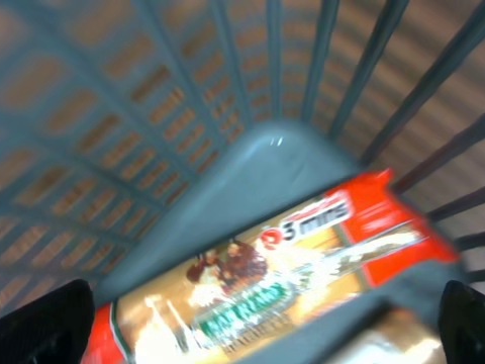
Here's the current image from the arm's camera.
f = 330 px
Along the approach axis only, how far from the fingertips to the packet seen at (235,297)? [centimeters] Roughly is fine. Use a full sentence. In the gripper's forward direction, the gap from the tips to the packet seen at (235,297) measures 11 cm.
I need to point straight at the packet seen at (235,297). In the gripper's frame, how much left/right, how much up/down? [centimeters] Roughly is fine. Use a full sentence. Aligning the claw with the packet seen at (235,297) in the end effector's frame takes 2 cm left and 11 cm down.
